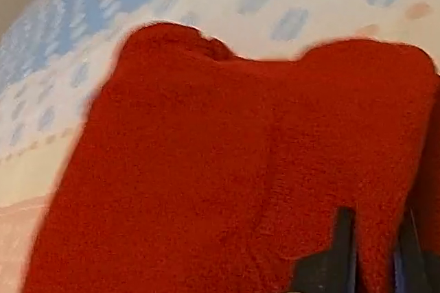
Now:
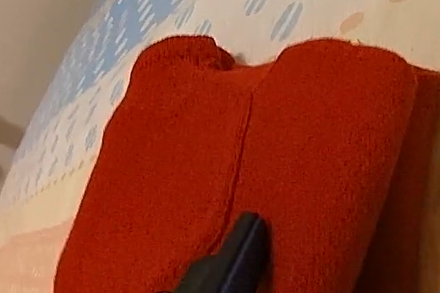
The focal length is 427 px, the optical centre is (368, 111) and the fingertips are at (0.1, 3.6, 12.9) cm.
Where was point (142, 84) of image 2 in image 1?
[132, 66]
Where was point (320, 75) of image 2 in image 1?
[362, 73]
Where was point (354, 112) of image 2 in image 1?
[403, 109]
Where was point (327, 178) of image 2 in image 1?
[381, 168]
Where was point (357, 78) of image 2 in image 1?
[402, 78]
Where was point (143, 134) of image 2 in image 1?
[139, 116]
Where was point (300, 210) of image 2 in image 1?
[357, 198]
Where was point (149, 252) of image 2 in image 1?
[160, 239]
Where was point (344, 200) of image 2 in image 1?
[397, 188]
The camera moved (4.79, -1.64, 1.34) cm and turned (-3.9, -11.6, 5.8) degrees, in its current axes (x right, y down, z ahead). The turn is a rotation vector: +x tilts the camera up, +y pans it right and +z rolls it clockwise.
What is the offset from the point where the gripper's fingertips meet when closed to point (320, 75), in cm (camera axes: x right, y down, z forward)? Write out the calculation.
In image 1: (362, 73)
Lens distortion: small
With the camera's turn undone = (362, 73) rotated by (3.9, 11.6, -5.8) degrees = (444, 39)
Parallax in x = 444 - 320 = 124 px
Pixels from centre = 444 - 368 = 76 px
Depth = (focal length * move right - pixels from centre * move ahead) / parallax = (427 * 4.79 - 76 * 1.34) / 124 = (2045.33 - 101.84) / 124 = 1943.49 / 124 = 15.7 cm
Right of the camera = (x - centre x) * depth / focal length = (320 - 368) * 15.7 / 427 = -1.8 cm
Down from the camera = (y - centre y) * depth / focal length = (75 - 111) * 15.7 / 427 = -1.3 cm
Offset = (right, down, depth) - fingertips = (-1.8, -1.3, 15.7) - (0.1, 3.6, 12.9) = (-1.9, -4.9, 2.8) cm
Between the fingers? no
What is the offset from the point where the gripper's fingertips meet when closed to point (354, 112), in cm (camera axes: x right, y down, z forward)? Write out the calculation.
In image 1: (403, 109)
Lens distortion: small
With the camera's turn undone = (403, 109) rotated by (3.9, 11.6, -5.8) degrees = (491, 71)
Parallax in x = 491 - 354 = 137 px
Pixels from centre = 491 - 368 = 123 px
Depth = (focal length * move right - pixels from centre * move ahead) / parallax = (427 * 4.79 - 123 * 1.34) / 137 = (2045.33 - 164.82) / 137 = 1880.51 / 137 = 13.7 cm
Right of the camera = (x - centre x) * depth / focal length = (354 - 368) * 13.7 / 427 = -0.4 cm
Down from the camera = (y - centre y) * depth / focal length = (112 - 111) * 13.7 / 427 = 0.0 cm
Offset = (right, down, depth) - fingertips = (-0.4, 0.0, 13.7) - (0.1, 3.6, 12.9) = (-0.5, -3.6, 0.8) cm
Between the fingers? no
